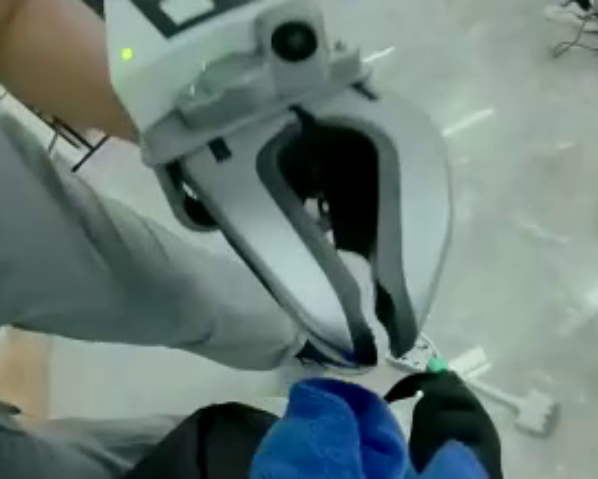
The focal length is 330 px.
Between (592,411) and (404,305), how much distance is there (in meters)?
0.909

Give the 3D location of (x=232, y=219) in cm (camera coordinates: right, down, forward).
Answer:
(-2.4, -0.8, 12.6)

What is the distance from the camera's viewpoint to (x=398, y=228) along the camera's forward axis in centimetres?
11.4

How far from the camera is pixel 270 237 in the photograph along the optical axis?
0.396 ft

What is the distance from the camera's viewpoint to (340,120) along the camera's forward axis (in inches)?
5.50

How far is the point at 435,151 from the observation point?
12.9 centimetres

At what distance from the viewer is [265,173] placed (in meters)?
0.132

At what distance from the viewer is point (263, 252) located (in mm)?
118

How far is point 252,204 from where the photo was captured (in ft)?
0.418

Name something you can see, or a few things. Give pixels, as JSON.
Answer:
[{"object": "backpack", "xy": [164, 473]}]

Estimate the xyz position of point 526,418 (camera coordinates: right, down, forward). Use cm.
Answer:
(56.8, 40.0, 63.0)

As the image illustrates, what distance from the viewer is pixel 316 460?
0.079m
